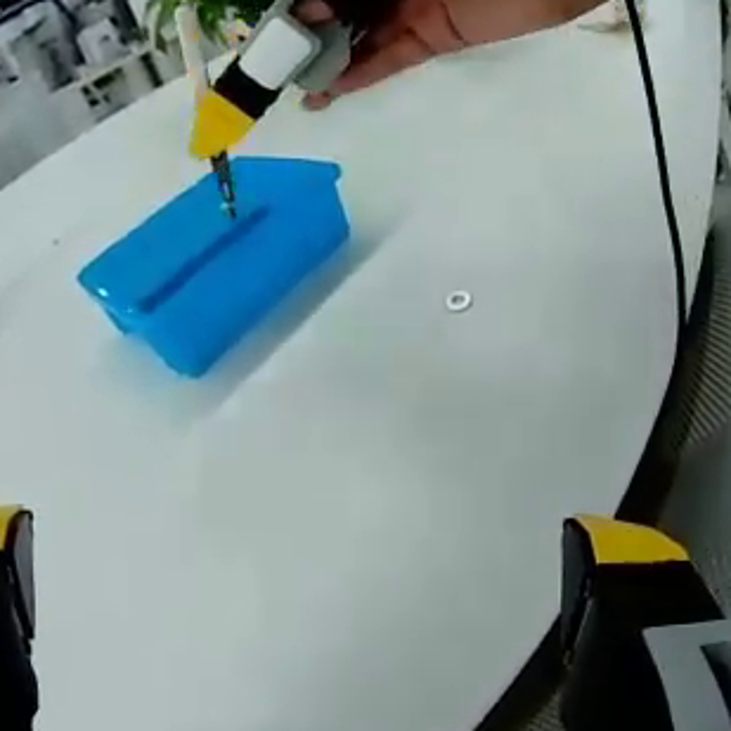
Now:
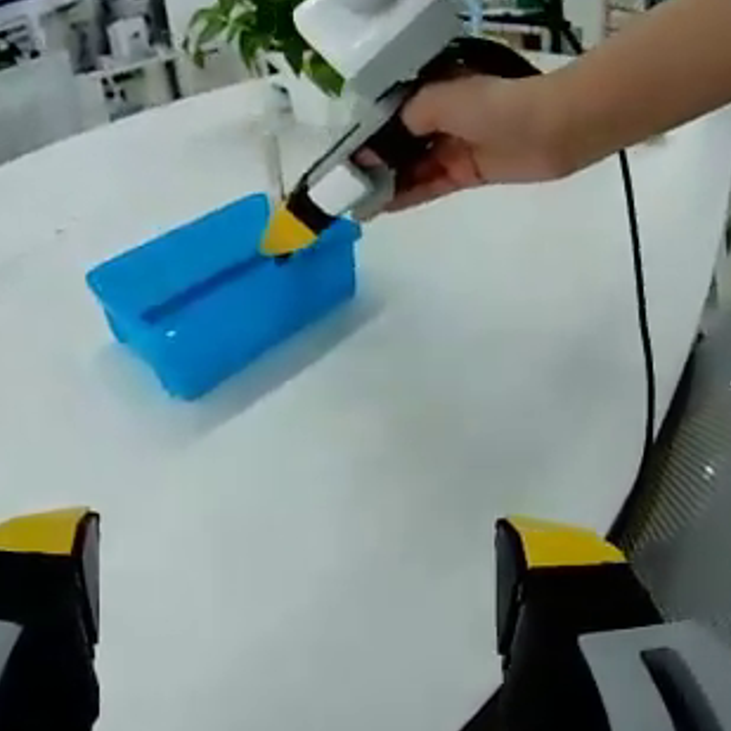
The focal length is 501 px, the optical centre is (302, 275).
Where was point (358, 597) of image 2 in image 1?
[390, 554]
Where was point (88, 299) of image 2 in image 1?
[86, 299]
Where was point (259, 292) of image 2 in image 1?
[250, 254]
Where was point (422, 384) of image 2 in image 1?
[430, 315]
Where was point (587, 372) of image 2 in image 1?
[604, 272]
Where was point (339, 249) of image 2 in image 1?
[322, 191]
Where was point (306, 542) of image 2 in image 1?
[329, 504]
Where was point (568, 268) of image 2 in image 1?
[567, 169]
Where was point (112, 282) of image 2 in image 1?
[105, 277]
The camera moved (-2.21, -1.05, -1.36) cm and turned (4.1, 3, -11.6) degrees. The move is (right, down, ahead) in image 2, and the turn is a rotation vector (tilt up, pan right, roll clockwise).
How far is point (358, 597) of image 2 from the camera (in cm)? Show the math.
Match in image 1: (390, 554)
Lens distortion: too large to triangulate
Depth by eye ≈ 18.0 cm
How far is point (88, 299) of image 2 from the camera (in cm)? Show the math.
Match in image 1: (86, 299)
Lens distortion: too large to triangulate
Depth by eye ≈ 41.2 cm
